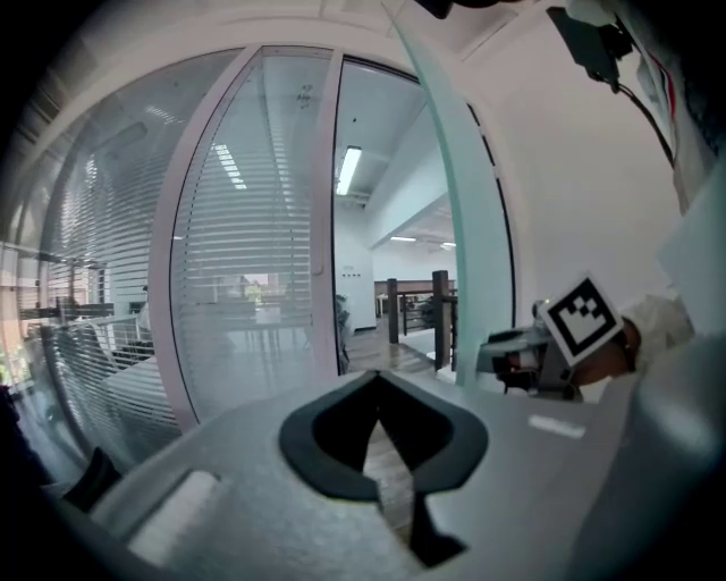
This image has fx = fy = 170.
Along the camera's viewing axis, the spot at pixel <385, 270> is 14 ft out.
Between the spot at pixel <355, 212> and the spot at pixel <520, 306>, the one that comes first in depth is the spot at pixel <520, 306>.
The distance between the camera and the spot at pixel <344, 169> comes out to 7 ft.
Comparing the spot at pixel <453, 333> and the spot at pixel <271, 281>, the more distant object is the spot at pixel <453, 333>.
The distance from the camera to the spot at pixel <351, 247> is 13 ft.
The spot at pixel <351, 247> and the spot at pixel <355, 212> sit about 3 ft from each other.
